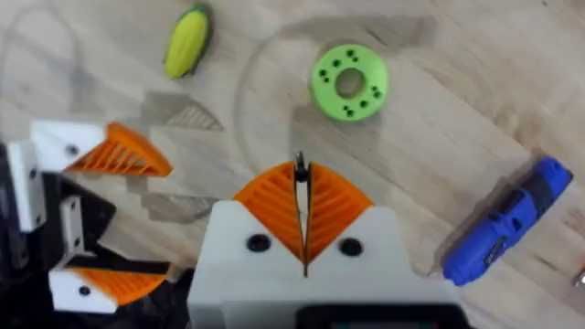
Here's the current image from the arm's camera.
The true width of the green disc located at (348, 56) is 9 cm.
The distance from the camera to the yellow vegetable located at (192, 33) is 37 cm.
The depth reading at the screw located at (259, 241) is 14 cm.
